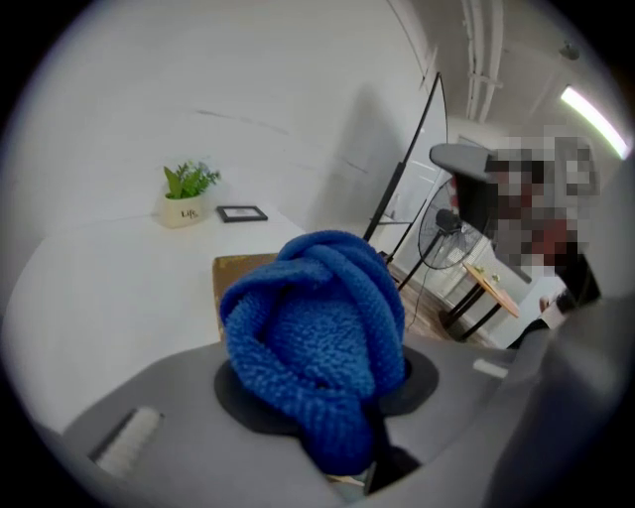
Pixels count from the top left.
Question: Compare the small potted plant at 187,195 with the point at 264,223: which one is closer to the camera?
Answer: the small potted plant at 187,195

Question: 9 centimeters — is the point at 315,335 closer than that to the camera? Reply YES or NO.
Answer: YES

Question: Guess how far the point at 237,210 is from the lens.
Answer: roughly 48.0 centimeters

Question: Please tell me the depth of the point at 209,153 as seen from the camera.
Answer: roughly 34.3 centimeters

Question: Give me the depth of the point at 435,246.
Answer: roughly 105.3 centimeters

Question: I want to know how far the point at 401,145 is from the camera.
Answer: roughly 101.6 centimeters

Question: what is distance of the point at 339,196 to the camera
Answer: roughly 89.6 centimeters

